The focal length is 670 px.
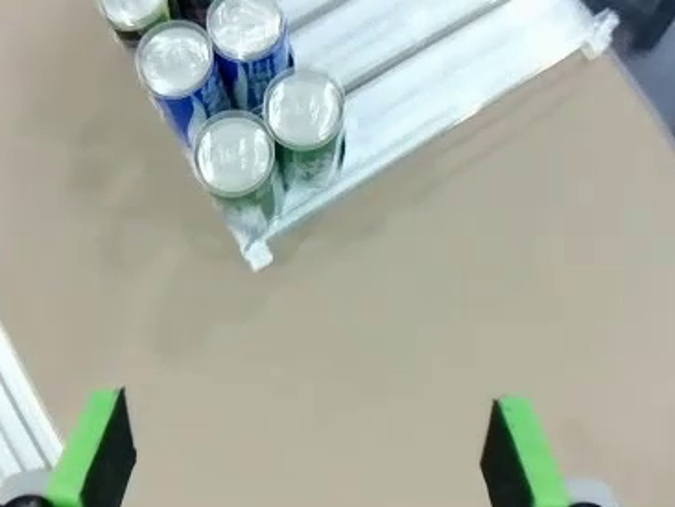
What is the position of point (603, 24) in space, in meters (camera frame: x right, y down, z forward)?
(0.241, -0.201, 0.539)

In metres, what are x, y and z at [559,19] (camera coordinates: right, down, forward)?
(0.206, -0.212, 0.561)

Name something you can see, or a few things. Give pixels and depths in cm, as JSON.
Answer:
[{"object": "cans", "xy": [216, 70], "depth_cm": 44.3}]

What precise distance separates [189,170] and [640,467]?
18.39 inches

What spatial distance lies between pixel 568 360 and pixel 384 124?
251mm

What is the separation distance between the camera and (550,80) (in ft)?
1.831

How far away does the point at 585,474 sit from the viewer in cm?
51.9

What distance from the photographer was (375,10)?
56.0 centimetres

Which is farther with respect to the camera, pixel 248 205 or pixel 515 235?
pixel 515 235

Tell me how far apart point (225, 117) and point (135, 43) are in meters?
0.118

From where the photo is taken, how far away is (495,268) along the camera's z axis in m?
0.538

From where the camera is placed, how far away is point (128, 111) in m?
0.551

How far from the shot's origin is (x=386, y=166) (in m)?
0.546

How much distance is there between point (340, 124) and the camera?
0.410 m

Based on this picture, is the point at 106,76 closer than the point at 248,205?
No

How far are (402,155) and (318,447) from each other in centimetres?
24.8

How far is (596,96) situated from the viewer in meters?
0.557

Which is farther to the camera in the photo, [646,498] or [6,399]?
[6,399]
